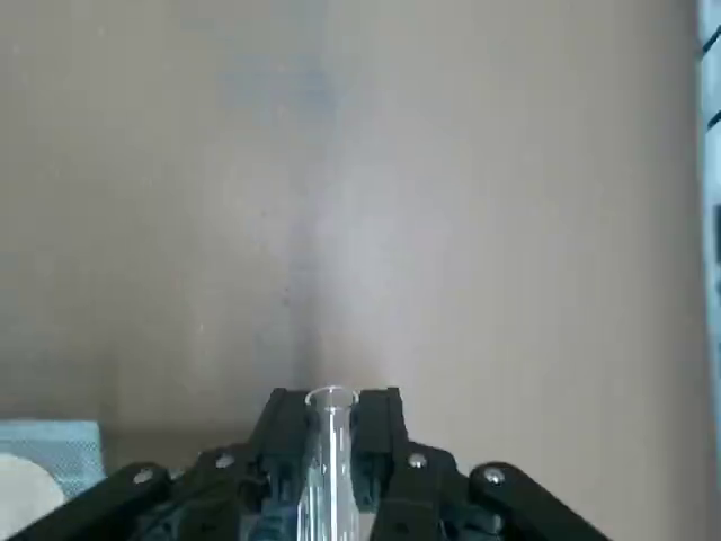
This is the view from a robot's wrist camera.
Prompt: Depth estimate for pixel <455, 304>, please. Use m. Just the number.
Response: 0.311

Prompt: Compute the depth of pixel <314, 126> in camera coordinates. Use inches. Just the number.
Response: 12.4

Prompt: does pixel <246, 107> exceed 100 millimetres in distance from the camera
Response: yes

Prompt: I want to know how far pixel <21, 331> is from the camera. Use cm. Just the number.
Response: 28.3

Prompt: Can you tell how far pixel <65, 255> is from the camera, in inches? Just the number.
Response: 11.4

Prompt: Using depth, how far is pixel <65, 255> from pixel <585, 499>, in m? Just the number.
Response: 0.397

